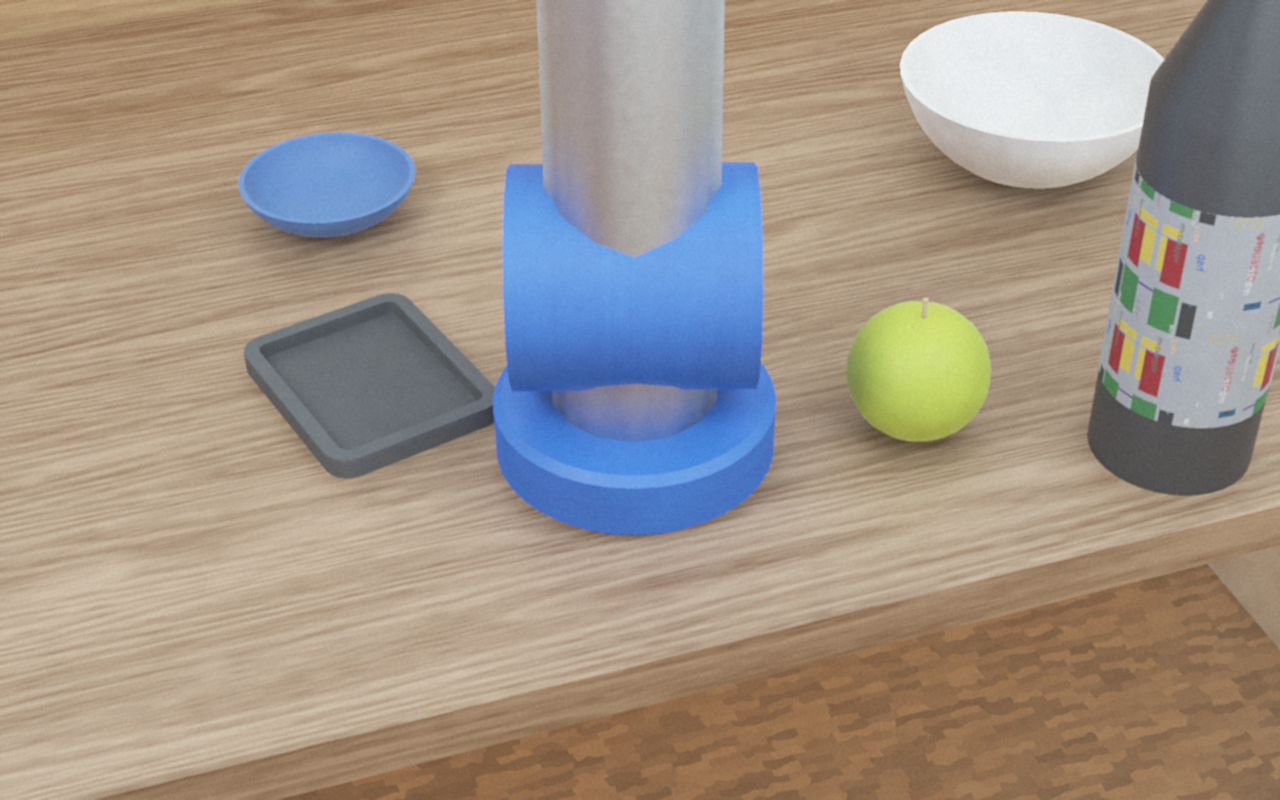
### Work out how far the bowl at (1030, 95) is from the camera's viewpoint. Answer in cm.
113 centimeters.

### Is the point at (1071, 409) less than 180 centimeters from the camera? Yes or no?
Yes.

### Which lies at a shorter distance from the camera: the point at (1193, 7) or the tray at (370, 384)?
The tray at (370, 384).

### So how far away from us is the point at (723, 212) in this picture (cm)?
79 centimeters.

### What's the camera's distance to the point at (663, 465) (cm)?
83 centimeters.

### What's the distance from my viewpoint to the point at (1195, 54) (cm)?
75 centimeters.

